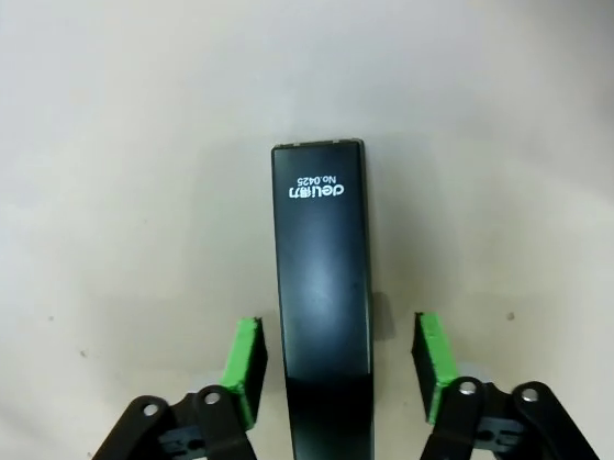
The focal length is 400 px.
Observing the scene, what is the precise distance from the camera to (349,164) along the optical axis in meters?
0.123

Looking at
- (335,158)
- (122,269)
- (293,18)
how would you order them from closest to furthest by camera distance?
(335,158)
(293,18)
(122,269)

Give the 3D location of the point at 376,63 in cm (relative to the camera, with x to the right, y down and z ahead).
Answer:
(2.7, -6.5, 14.5)

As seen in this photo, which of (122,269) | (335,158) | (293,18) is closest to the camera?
(335,158)

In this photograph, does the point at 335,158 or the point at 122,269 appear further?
the point at 122,269

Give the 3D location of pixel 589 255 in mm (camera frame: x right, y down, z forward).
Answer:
(126, 11, 149)

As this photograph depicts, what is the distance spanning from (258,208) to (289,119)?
37mm

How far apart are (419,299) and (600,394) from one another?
12.4 cm

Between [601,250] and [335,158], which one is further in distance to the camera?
[601,250]

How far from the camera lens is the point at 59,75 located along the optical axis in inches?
6.23

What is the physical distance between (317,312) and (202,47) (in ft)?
0.375

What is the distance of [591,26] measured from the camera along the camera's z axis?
5.09 inches

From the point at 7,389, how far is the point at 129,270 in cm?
15.2

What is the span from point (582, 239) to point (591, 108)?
0.191 feet

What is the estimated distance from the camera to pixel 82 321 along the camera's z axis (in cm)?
18.1

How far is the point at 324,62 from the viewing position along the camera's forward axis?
5.79 inches

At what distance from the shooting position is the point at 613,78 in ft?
0.434

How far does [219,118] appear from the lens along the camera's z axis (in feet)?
0.510

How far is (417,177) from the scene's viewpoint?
0.152m

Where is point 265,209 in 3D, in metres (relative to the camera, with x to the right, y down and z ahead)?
(-0.017, -0.008, 0.160)

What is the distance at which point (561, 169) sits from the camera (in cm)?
14.4

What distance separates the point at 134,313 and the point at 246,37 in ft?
0.437

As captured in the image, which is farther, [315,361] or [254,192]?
[254,192]
